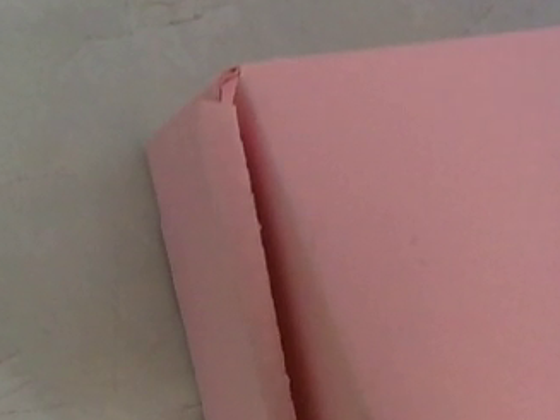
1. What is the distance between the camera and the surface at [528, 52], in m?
That's 0.139m.
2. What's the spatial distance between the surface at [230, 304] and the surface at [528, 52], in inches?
It comes to 3.1in.
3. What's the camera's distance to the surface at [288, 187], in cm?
Roughly 10.6cm.
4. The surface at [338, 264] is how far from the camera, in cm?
Somewhere near 10.5cm.
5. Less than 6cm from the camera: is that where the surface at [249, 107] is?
No
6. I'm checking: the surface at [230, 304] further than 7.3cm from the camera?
Yes
